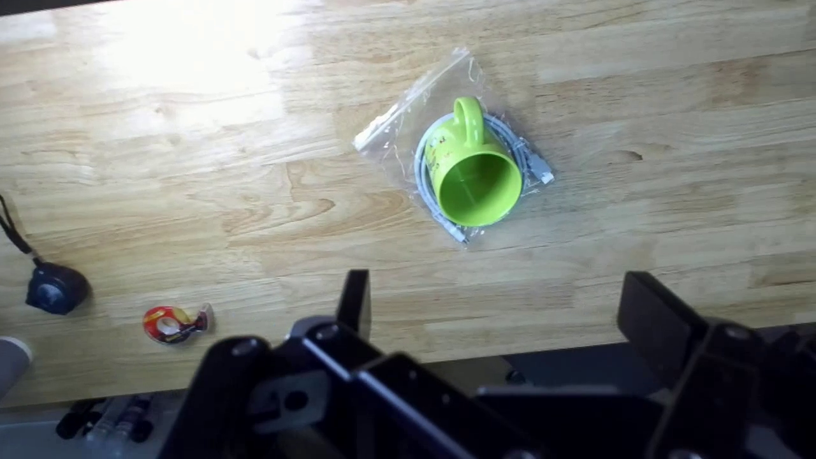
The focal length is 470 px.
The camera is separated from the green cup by 0.55m.
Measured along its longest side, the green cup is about 0.12m.
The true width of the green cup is 0.08m.
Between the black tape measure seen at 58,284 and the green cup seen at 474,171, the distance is 0.53m.
